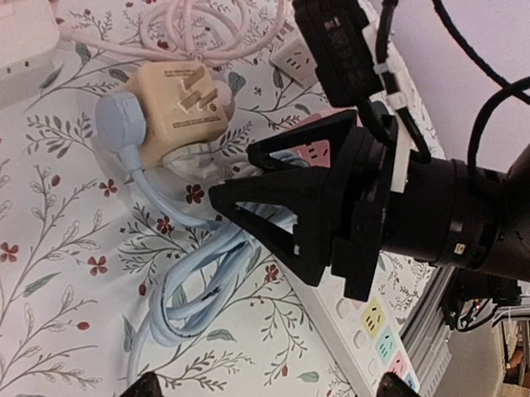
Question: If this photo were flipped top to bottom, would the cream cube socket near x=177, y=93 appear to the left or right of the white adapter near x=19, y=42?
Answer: right

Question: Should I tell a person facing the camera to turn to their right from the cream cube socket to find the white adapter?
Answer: yes

